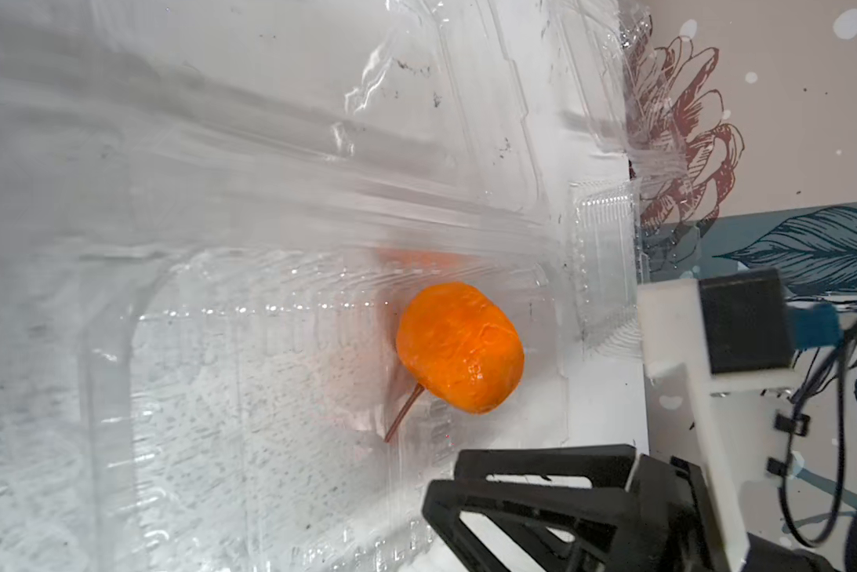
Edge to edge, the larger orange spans 56mm.
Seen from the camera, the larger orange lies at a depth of 220mm.
